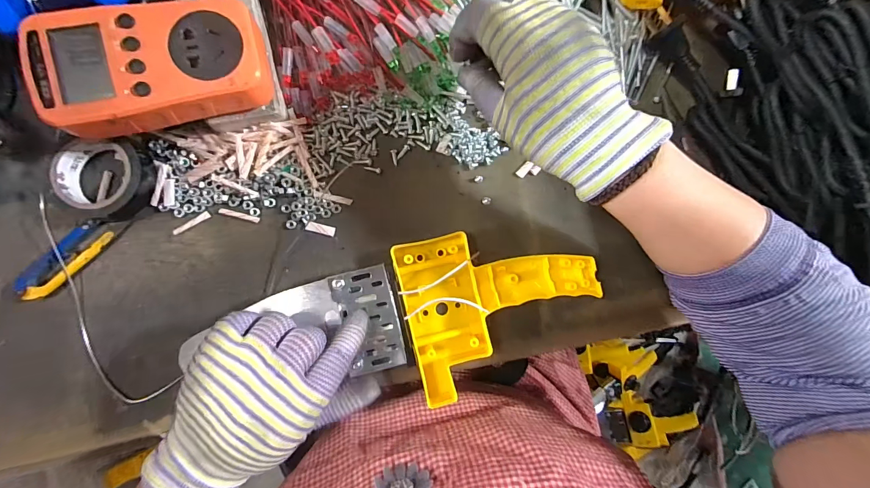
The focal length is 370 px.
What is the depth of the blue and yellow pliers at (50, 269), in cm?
26.3
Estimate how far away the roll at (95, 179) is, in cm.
26.6
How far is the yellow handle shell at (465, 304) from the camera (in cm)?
30.8
